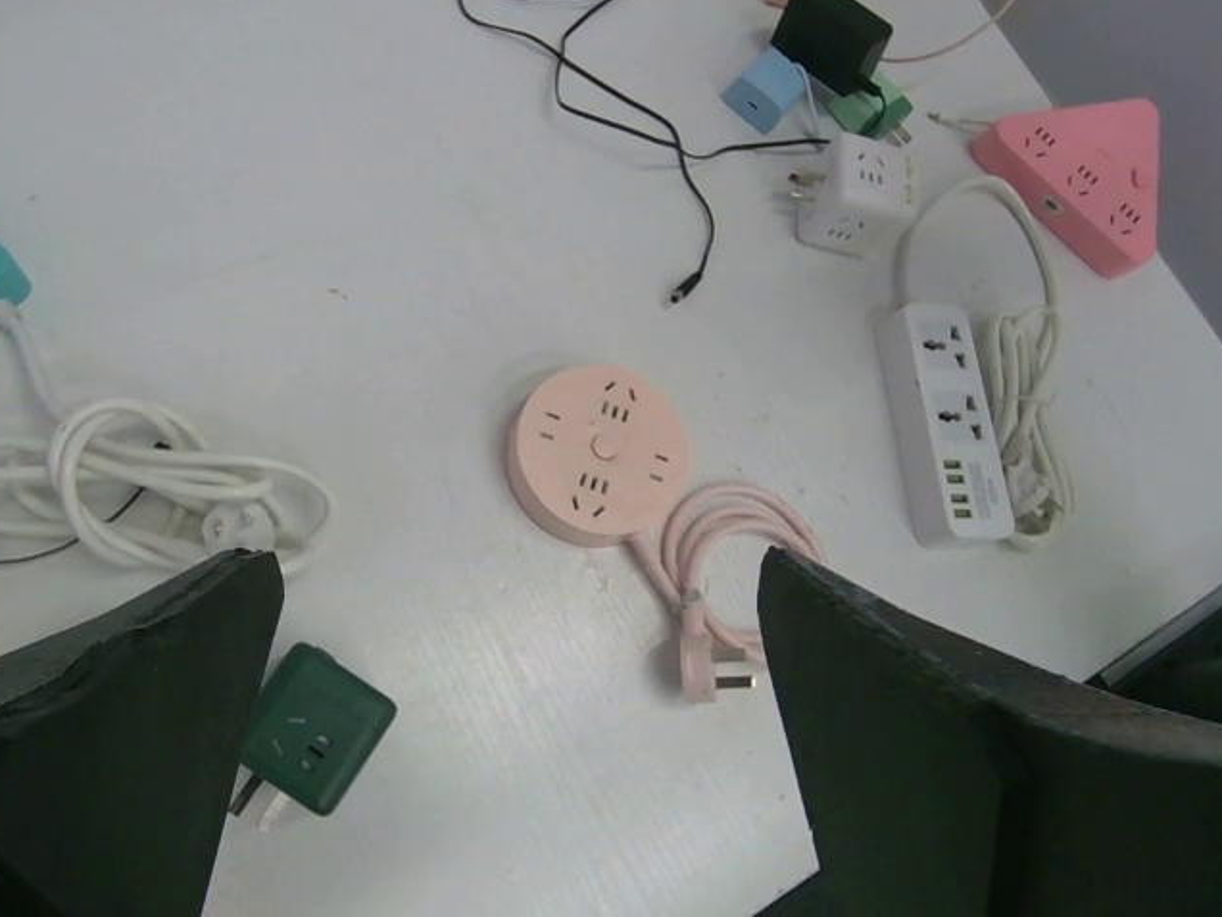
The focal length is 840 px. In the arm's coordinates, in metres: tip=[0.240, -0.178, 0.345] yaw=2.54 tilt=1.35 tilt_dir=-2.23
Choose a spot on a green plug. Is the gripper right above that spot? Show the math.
Green plug: pixel (327, 714)
Where the gripper would land: (375, 752)
Offset right in the image ≈ -0.022 m
Offset up in the image ≈ 0.015 m
Image right, in the arm's axes = (cos(yaw), sin(yaw)) = (cos(2.54), sin(2.54)) = (-0.824, 0.566)
Image up, in the arm's axes = (-sin(yaw), cos(yaw)) = (-0.566, -0.824)
Move = offset right × image right + offset up × image up = -0.022 × (-0.824, 0.566) + 0.015 × (-0.566, -0.824) = (0.010, -0.025) m
New position = tip + move = (0.240, -0.178) + (0.010, -0.025) = (0.250, -0.203) m
Distance to move = √(0.010² + (-0.025)²) = 0.027 m
Lined up (within 0.02 m)? 0.027 ≥ 0.02, so no
